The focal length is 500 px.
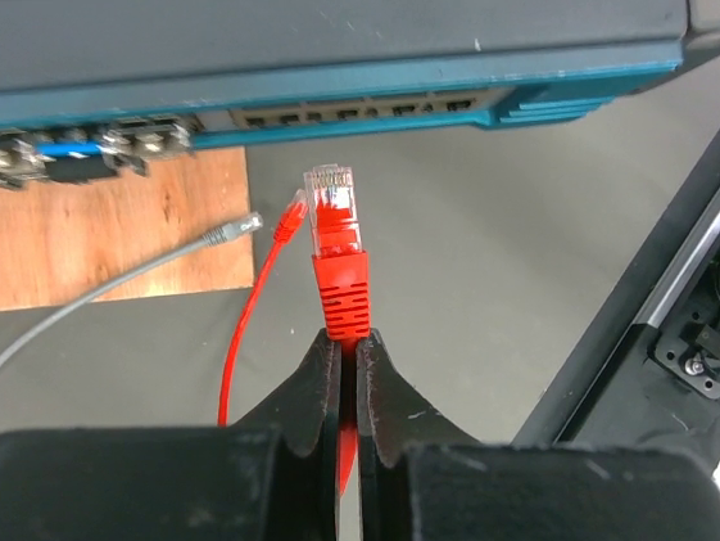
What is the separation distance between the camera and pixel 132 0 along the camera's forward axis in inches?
3.37

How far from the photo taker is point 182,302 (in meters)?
0.374

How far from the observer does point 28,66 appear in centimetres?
8.4

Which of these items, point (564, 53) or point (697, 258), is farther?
point (697, 258)

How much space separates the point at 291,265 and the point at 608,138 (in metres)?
0.287

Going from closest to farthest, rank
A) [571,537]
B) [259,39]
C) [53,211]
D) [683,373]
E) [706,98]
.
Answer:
1. [571,537]
2. [259,39]
3. [53,211]
4. [683,373]
5. [706,98]

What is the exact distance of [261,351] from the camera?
1.248 ft

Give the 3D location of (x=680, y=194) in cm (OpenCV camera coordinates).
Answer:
(27.7, -6.5, 43.7)

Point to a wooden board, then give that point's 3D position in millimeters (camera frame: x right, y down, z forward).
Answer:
(98,231), at (-191, -28, 359)

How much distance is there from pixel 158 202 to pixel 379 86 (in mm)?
312

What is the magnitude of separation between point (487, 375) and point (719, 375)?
0.635 ft

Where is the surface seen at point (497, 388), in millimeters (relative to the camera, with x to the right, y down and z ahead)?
(110, 95, 404)

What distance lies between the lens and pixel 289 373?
383 millimetres

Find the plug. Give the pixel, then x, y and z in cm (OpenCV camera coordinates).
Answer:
[334,194], at (-0.6, -1.8, 12.2)

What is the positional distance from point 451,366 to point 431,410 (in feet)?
1.053

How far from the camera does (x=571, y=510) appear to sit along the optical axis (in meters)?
0.031

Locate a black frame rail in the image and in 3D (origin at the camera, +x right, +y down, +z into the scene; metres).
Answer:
[647,302], at (0.244, 0.027, 0.429)

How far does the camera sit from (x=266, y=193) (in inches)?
15.23

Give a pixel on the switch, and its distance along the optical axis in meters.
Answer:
[313,17], 0.090 meters

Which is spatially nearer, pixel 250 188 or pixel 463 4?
pixel 463 4

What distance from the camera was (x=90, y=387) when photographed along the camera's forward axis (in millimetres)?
362
